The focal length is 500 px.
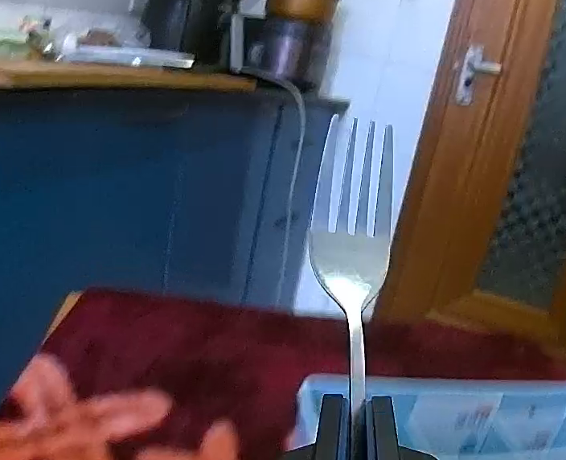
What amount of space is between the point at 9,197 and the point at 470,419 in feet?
2.032

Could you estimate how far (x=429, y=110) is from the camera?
1.418 metres

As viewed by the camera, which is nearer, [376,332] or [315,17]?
[376,332]

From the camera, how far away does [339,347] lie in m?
0.481

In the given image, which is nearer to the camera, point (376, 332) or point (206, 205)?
point (376, 332)

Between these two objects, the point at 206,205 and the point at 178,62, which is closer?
the point at 178,62

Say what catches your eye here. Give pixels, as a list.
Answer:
- steel fork (352,229)

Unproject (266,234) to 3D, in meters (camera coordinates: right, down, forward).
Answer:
(-0.047, 0.012, 1.402)

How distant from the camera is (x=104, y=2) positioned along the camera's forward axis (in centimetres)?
118.9

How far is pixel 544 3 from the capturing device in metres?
1.171

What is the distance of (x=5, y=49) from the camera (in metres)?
0.852

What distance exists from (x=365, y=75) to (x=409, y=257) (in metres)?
0.597

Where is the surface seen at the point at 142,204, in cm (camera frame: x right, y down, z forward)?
(-25.8, -4.9, 88.6)

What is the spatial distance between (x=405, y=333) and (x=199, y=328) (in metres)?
0.227

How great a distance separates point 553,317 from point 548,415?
4.236 feet

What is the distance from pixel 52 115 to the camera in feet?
2.085

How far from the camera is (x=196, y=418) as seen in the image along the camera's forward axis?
34.4cm

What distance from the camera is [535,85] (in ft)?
4.057
